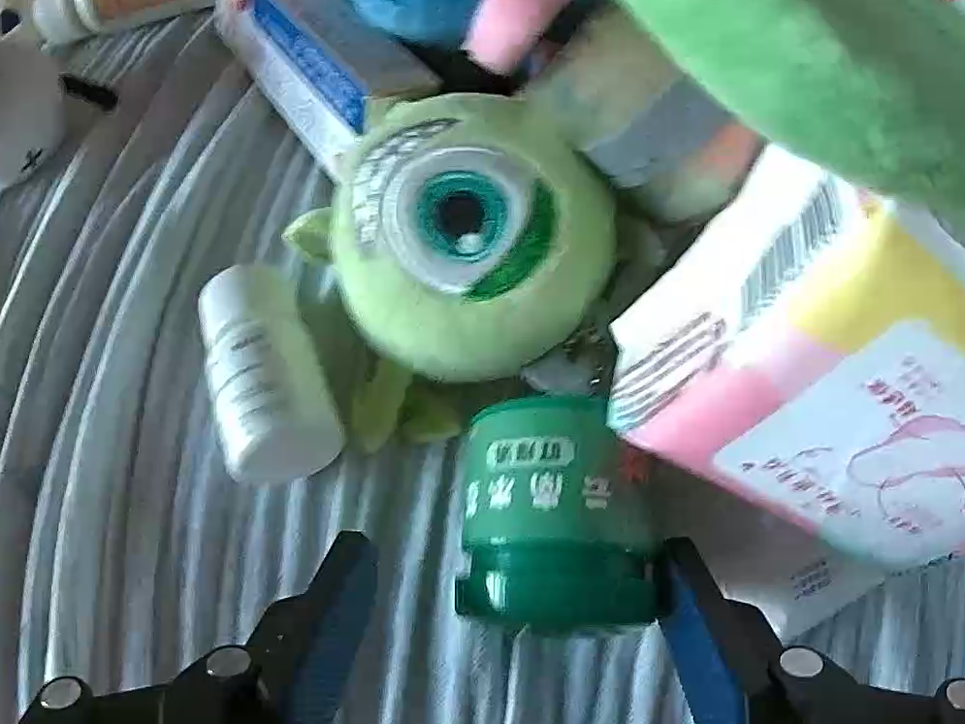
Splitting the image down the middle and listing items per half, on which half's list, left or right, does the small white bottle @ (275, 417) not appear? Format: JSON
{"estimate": "right"}
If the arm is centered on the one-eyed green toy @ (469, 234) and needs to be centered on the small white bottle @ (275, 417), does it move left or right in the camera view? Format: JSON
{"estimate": "left"}
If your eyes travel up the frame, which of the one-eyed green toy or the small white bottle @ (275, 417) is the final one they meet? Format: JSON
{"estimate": "the one-eyed green toy"}
